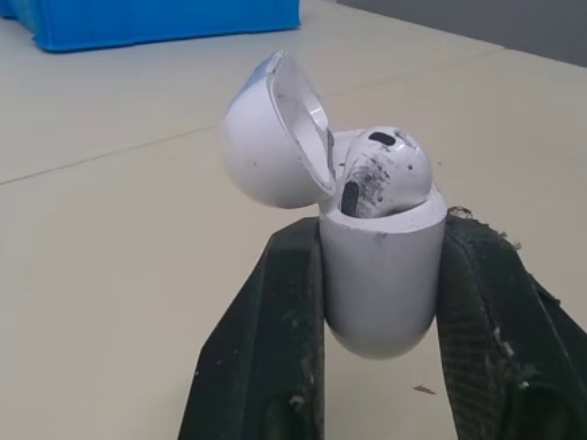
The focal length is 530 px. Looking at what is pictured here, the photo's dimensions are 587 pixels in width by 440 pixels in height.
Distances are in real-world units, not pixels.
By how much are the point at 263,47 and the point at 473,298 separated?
0.55 metres

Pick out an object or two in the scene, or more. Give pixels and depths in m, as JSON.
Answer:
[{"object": "white earbud case", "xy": [376, 277], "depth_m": 0.078}]

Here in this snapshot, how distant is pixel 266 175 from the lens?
0.251 ft

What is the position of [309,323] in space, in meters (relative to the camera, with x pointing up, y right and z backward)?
(-0.013, 0.002, -0.066)

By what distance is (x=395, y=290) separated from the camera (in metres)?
0.08

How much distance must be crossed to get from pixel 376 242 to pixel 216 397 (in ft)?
0.10

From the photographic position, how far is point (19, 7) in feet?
1.76

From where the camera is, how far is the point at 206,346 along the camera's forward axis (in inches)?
2.68

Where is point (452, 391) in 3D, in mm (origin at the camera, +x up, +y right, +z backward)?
(-25, 23, -78)

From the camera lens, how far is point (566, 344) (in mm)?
62

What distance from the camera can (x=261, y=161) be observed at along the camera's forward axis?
0.07 metres

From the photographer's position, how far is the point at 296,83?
0.268ft

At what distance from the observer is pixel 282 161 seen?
7.4 cm
